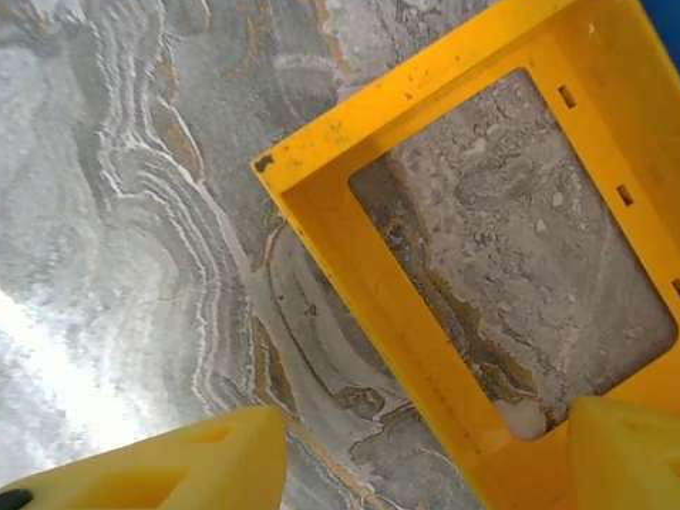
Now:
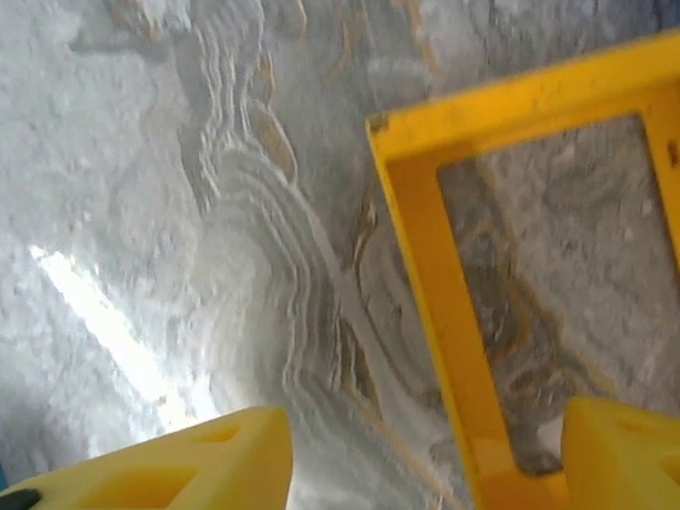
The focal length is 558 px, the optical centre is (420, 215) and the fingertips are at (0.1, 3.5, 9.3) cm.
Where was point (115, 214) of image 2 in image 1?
[6, 217]
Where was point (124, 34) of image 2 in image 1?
[11, 28]
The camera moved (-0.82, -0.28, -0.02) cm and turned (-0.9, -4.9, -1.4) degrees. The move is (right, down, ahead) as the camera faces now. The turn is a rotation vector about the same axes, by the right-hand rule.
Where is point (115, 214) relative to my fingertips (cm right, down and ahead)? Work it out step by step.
Match in image 1: (6, 217)
Lens distortion: small
Corrected for the turn = (6, 217) rotated by (0.9, 4.9, 1.4) degrees = (76, 199)
Shift in x = 76 - 115 = -39 px
Pixels from centre = 76 - 420 = -344 px
Depth = (focal length * move right - pixels from centre * move ahead) / shift = (558 * (-0.82) - (-344) * (-0.02)) / (-39) = (-457.56 - 6.88) / (-39) = -464.44 / (-39) = 11.9 cm
Right of the camera = (x - centre x) * depth / focal length = (115 - 420) * 11.9 / 558 = -6.5 cm
Down from the camera = (y - centre y) * depth / focal length = (214 - 215) * 11.9 / 558 = 0.0 cm
From the fingertips = (right, down, depth) - fingertips = (-6.5, 0.0, 11.9) - (0.1, 3.5, 9.3) = (-6.6, -3.5, 2.6) cm
Between the fingers? no
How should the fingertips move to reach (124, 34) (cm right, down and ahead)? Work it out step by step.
Match in image 1: (11, 28)
Lens distortion: small
Corrected for the turn = (11, 28) rotated by (0.9, 4.9, 1.4) degrees = (83, 20)
Shift in x = 83 - 124 = -41 px
Pixels from centre = 83 - 420 = -337 px
Depth = (focal length * move right - pixels from centre * move ahead) / shift = (558 * (-0.82) - (-337) * (-0.02)) / (-41) = (-457.56 - 6.74) / (-41) = -464.3 / (-41) = 11.3 cm
Right of the camera = (x - centre x) * depth / focal length = (124 - 420) * 11.3 / 558 = -6.0 cm
Down from the camera = (y - centre y) * depth / focal length = (34 - 215) * 11.3 / 558 = -3.7 cm
From the fingertips = (right, down, depth) - fingertips = (-6.0, -3.7, 11.3) - (0.1, 3.5, 9.3) = (-6.1, -7.2, 2.0) cm
Between the fingers? no
